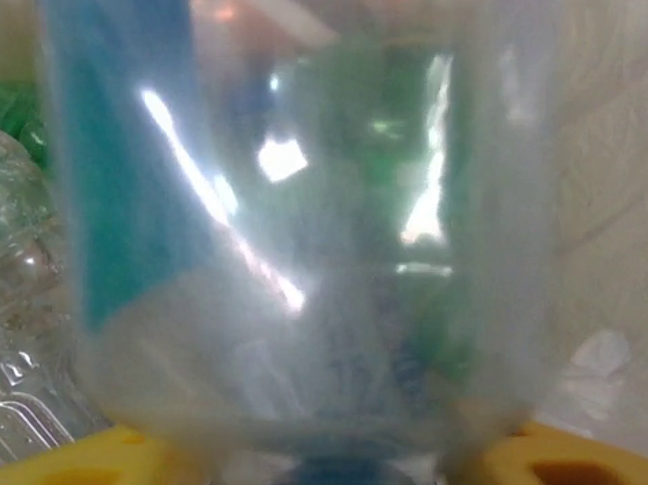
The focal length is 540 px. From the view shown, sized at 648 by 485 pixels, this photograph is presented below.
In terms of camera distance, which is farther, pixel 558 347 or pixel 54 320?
pixel 558 347

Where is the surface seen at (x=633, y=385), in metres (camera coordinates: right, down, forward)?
(0.076, 0.035, 0.132)

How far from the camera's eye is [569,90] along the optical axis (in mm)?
195

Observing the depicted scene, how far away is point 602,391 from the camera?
0.466 ft

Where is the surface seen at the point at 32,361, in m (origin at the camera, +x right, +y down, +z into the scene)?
(-0.077, 0.031, 0.139)

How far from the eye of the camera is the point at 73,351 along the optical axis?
0.476 feet

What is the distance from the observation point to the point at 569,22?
0.601 ft

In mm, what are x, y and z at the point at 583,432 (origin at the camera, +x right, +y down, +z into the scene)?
(65, 48, 137)

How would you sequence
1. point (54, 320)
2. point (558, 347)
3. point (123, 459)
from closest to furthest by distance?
point (123, 459) < point (54, 320) < point (558, 347)

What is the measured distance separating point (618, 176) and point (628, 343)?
0.059 metres

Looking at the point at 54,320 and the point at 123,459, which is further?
the point at 54,320

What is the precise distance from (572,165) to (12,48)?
8.89 inches

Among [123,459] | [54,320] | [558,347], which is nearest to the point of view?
[123,459]

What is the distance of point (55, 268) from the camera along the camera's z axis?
0.483 feet

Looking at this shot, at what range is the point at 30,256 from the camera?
14.1 centimetres

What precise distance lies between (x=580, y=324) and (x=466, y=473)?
0.112m

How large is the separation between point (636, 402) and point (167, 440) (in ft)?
0.359

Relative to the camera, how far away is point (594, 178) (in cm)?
18.8

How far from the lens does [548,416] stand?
6.25 inches

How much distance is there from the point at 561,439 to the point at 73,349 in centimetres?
12.3

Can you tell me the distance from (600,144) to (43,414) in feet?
0.631

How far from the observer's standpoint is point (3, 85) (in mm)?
191
